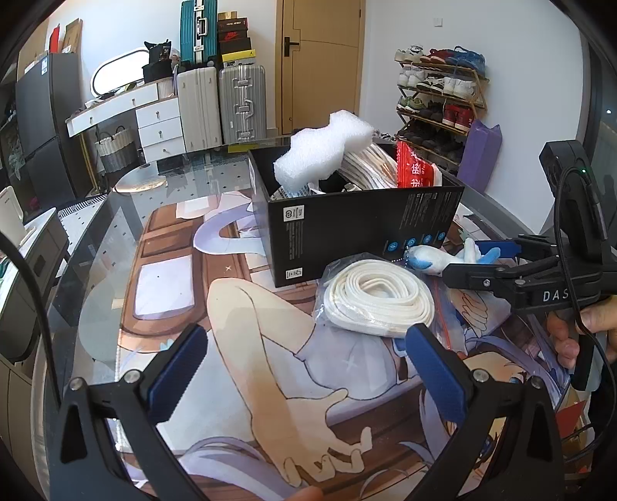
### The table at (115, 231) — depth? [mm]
237 mm

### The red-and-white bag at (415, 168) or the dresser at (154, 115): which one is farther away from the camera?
the dresser

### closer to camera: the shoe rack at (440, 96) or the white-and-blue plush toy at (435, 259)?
the white-and-blue plush toy

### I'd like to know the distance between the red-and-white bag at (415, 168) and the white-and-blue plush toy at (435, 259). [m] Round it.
0.08 m

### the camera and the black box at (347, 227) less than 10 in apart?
yes

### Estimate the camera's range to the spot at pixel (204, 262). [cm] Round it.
20 cm

